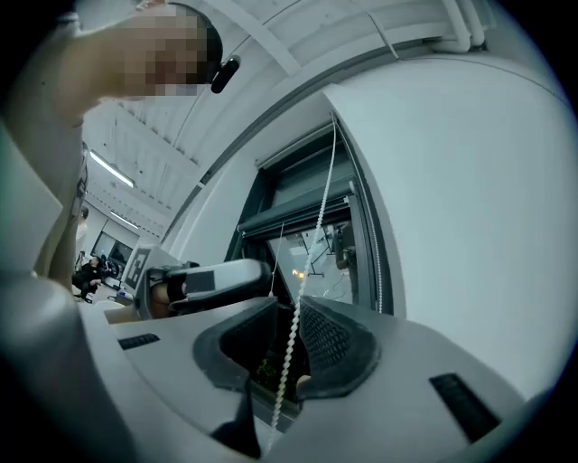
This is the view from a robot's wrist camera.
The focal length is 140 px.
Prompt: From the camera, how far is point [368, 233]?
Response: Its depth is about 36.9 centimeters.

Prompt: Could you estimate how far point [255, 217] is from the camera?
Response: Close to 82.4 centimeters.

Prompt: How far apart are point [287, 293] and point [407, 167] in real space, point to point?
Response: Close to 113.1 centimeters.

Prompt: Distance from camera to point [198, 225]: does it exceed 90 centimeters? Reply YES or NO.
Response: NO

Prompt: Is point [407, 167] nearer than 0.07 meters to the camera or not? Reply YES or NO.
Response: NO

